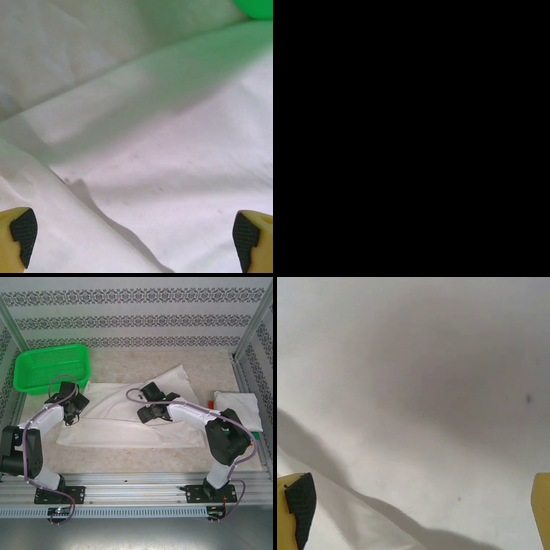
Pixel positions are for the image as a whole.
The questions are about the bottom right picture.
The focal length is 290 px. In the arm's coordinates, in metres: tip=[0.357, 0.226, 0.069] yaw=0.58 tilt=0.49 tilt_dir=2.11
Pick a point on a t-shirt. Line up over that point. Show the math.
T-shirt: at (443, 348)
Spot straight below the gripper: (420, 450)
Error right in the image ≈ 0.012 m
Error up in the image ≈ 0.055 m
Image right, in the arm's axes = (cos(yaw), sin(yaw)) = (cos(0.58), sin(0.58)) = (0.836, 0.548)
Image up, in the arm's axes = (-sin(yaw), cos(yaw)) = (-0.548, 0.836)
Move = error right · image right + error up · image up = 0.012 · (0.836, 0.548) + 0.055 · (-0.548, 0.836) = (-0.020, 0.053) m
Target = tip + move = (0.357, 0.226) + (-0.020, 0.053) = (0.337, 0.279) m
Distance to move = √((-0.020)² + 0.053²) = 0.057 m
Lined up before the move (within 0.02 m)? 0.057 ≥ 0.02, so no
